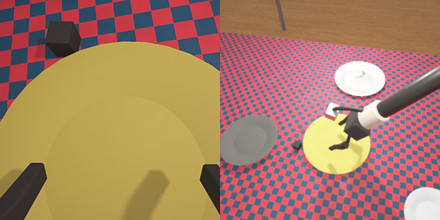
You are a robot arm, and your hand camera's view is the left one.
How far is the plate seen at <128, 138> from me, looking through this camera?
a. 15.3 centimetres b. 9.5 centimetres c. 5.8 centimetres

a

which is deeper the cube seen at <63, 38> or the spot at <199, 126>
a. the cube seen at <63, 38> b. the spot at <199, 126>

a

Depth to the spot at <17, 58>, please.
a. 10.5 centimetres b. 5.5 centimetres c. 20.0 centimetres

c

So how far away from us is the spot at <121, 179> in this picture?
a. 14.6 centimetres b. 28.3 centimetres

a

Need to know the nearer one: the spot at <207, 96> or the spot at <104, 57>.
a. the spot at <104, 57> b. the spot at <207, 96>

b

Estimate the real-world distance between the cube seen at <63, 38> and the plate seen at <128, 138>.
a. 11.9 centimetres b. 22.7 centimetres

a

